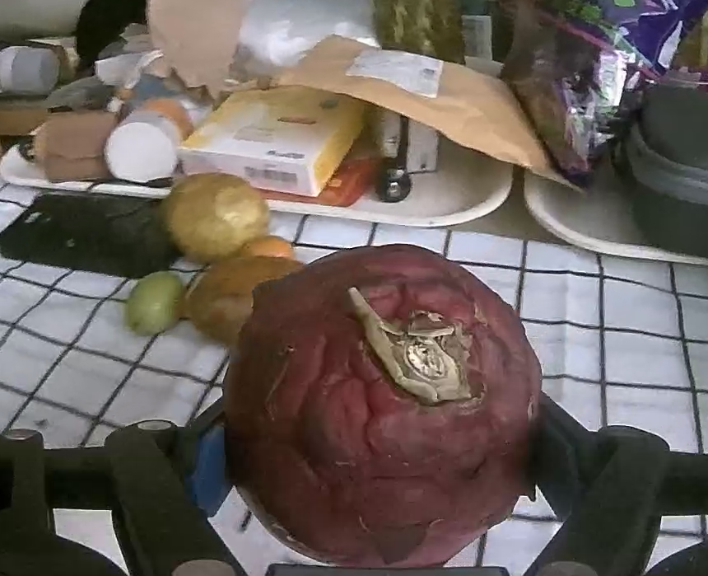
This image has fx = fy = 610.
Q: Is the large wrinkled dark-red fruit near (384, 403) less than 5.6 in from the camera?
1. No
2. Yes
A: 2
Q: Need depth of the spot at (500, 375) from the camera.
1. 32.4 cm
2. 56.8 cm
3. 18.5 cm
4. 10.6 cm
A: 4
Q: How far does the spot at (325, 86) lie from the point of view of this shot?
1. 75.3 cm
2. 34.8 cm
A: 2
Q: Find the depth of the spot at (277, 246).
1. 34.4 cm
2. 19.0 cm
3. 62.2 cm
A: 1
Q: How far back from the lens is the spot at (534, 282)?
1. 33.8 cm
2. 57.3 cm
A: 1
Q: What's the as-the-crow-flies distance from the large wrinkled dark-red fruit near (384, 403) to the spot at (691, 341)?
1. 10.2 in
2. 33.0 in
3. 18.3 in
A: 1
